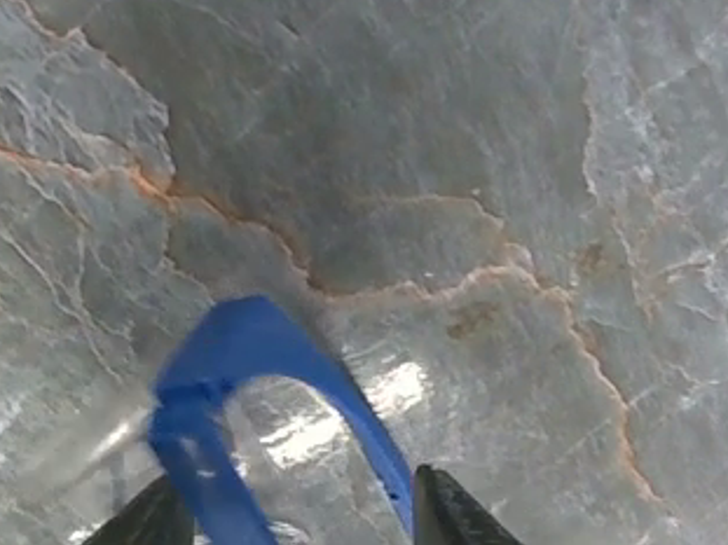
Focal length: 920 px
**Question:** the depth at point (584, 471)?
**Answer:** 7.9 in

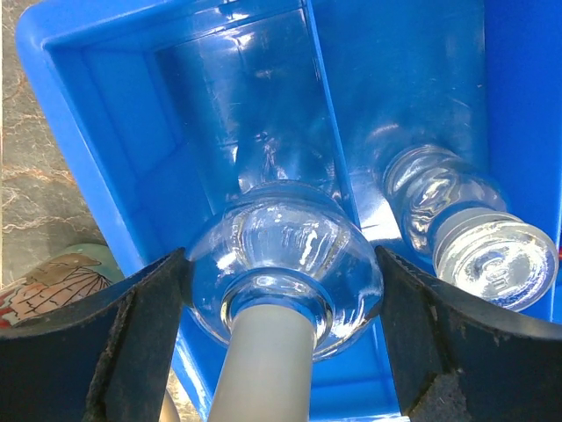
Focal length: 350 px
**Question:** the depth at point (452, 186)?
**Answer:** 5.6 in

